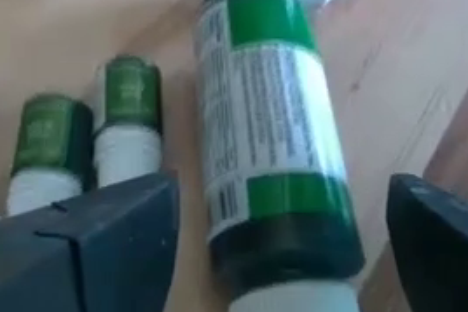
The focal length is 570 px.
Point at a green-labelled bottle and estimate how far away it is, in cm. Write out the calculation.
Position in the image: (271, 159)
Endpoints: (205, 188), (346, 179)
Size in the image = √((346 - 205)² + (188 - 179)²) = 141 px
True size ≈ 3.2 cm
Depth = focal length × true size / size in the image = 570 × 3.2 / 141 = 12.9 cm
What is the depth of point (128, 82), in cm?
14.9
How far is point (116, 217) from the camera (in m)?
0.07
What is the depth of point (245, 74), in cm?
13.7
